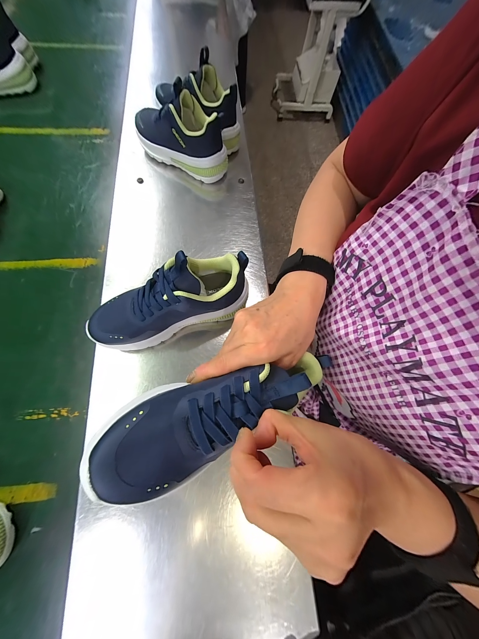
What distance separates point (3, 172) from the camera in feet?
1.366

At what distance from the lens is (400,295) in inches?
6.80

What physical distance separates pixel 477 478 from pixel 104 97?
0.886 metres

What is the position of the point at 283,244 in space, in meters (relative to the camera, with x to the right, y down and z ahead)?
(0.274, -0.466, 1.274)

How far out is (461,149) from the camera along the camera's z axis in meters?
0.129

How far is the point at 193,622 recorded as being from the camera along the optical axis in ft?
0.717

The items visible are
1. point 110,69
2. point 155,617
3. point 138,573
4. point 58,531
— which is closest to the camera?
point 155,617

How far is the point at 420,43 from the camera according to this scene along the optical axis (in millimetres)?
1088

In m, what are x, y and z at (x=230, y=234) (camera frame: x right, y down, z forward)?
(-0.016, -0.155, 0.376)

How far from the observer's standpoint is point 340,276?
0.720 ft

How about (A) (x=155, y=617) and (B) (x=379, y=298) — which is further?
(A) (x=155, y=617)

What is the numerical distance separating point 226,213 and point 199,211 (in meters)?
0.052

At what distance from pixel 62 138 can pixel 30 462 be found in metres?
0.628

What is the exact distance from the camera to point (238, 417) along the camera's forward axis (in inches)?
6.68

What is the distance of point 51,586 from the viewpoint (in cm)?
24.9

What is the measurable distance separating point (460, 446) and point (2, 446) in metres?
0.514

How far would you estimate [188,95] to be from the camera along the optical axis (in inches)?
12.99

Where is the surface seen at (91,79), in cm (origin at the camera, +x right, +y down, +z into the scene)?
(-37.7, -60.9, 52.3)

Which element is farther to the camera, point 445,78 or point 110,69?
point 110,69

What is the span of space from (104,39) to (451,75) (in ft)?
2.920

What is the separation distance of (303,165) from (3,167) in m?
1.692

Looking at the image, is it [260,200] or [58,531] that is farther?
[260,200]

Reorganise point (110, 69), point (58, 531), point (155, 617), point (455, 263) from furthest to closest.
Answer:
1. point (110, 69)
2. point (58, 531)
3. point (155, 617)
4. point (455, 263)
